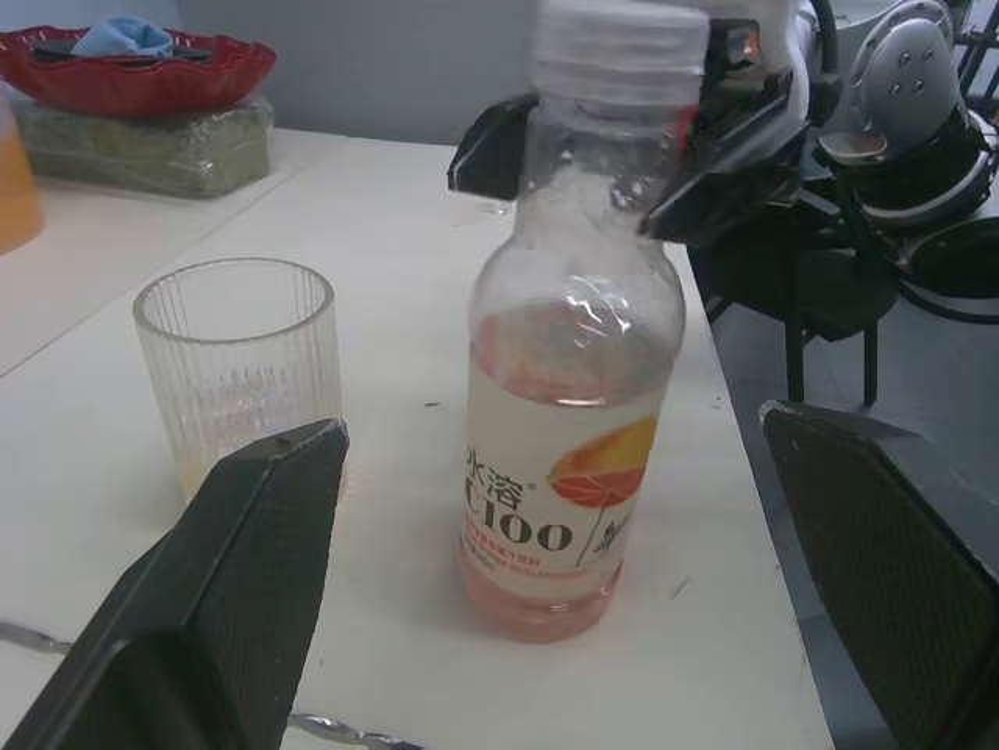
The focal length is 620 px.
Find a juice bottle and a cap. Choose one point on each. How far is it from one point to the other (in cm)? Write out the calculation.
Juice bottle: at (25, 194), depth ~ 44.7 cm
Cap: at (601, 50), depth ~ 13.4 cm
Offset across the image ~ 37.2 cm
Depth offset = 44.7 - 13.4 = 31.3 cm
Distance = sqrt(offset across the image**2 + depth offset**2) = sqrt(37.2**2 + 31.3**2) = 48.6 cm
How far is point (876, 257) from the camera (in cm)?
34.2
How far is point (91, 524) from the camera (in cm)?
24.9
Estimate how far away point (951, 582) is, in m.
0.061
